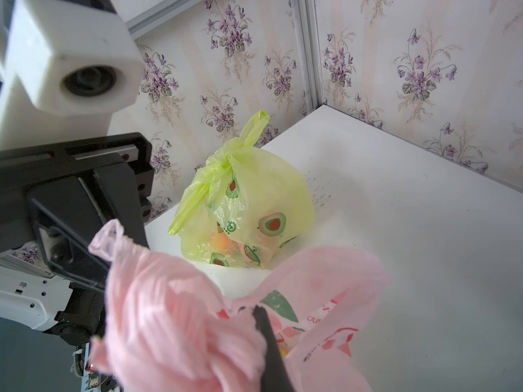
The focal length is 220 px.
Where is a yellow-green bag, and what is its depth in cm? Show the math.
Pixel: (245, 208)
Edges: (205, 164), (283, 245)
Size in the image = √((283 - 205)² + (245 - 164)²) = 112 px
Physical size ≈ 19.7 cm
Distance from the camera = focal length · physical size / size in the image = 220 · 19.7 / 112 = 38.7 cm
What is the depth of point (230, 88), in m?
0.638
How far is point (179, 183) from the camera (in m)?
0.727
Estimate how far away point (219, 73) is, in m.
0.604
